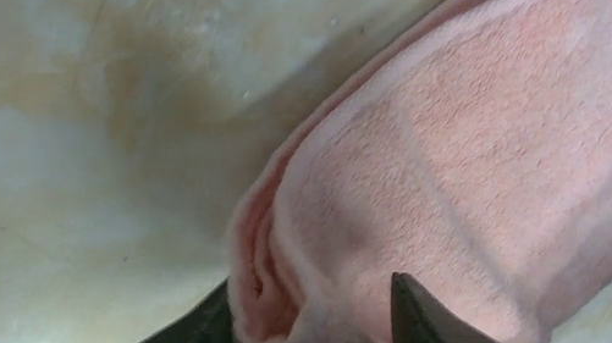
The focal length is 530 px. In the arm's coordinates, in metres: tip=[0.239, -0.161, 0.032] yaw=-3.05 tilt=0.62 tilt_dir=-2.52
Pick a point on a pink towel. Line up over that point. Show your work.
Pink towel: at (489, 171)
Spot straight below the gripper: (320, 285)
Offset right in the image ≈ 0.073 m
Offset up in the image ≈ 0.013 m
Image right, in the arm's axes = (cos(yaw), sin(yaw)) = (cos(-3.05), sin(-3.05)) = (-0.996, -0.091)
Image up, in the arm's axes = (-sin(yaw), cos(yaw)) = (0.091, -0.996)
Move = offset right * image right + offset up * image up = 0.073 * (-0.996, -0.091) + 0.013 * (0.091, -0.996) = (-0.072, -0.020) m
New position = tip + move = (0.239, -0.161) + (-0.072, -0.020) = (0.167, -0.181) m
Length of the move = sqrt((-0.072)^2 + (-0.020)^2) = 0.075 m
Lined up before the move (within 0.02 m)? 0.075 >= 0.02, so no
